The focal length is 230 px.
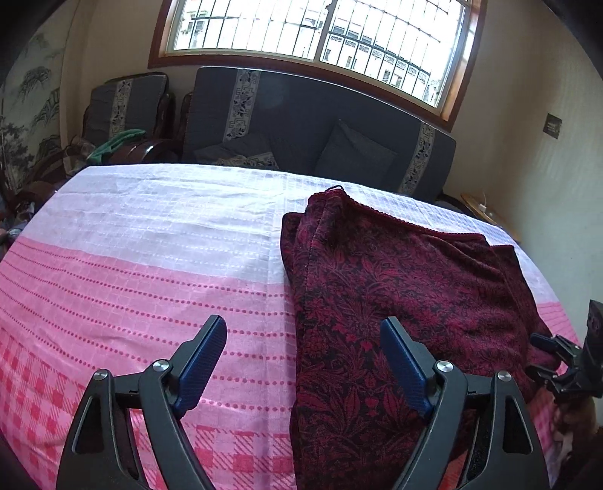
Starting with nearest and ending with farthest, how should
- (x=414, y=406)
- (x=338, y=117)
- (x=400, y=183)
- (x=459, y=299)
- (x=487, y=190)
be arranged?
(x=414, y=406) < (x=459, y=299) < (x=338, y=117) < (x=400, y=183) < (x=487, y=190)

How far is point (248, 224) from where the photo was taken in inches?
11.07

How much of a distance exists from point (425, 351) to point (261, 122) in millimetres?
1190

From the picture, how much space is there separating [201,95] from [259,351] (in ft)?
4.011

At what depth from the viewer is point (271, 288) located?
21.6 centimetres

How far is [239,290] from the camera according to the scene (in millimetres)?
204

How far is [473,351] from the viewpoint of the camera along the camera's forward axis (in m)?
0.139

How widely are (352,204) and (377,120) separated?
1101mm

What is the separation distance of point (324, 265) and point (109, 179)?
1.315ft

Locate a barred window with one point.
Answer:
[312, 29]

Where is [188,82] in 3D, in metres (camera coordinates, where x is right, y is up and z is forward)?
(-0.633, 0.963, 0.910)

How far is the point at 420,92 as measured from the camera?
3.990 feet

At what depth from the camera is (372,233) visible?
217 mm

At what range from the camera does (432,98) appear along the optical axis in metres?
1.225

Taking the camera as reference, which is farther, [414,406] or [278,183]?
[278,183]

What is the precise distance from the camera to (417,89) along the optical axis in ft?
3.950

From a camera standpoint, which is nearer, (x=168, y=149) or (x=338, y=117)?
(x=168, y=149)

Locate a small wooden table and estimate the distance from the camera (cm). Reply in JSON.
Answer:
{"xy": [486, 215], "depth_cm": 105.6}

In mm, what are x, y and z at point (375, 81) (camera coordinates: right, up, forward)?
(463, 1084, 1095)

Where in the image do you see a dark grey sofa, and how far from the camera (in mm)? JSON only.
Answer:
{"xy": [301, 124], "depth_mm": 1028}
